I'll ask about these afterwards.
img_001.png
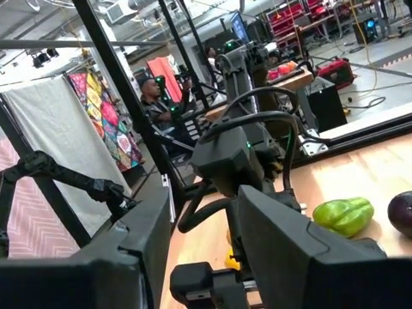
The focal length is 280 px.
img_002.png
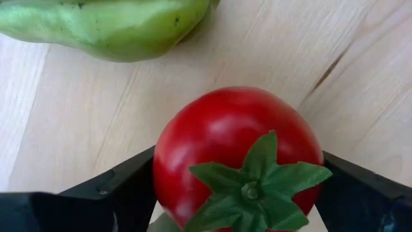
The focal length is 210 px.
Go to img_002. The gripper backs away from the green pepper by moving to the right.
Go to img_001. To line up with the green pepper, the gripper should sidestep right.
